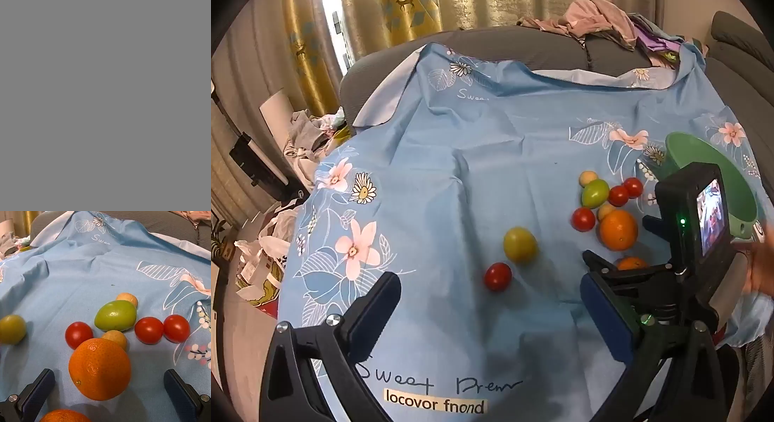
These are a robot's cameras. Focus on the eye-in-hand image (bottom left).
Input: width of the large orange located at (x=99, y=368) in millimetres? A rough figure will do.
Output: 42
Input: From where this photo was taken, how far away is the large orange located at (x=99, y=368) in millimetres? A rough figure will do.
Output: 78
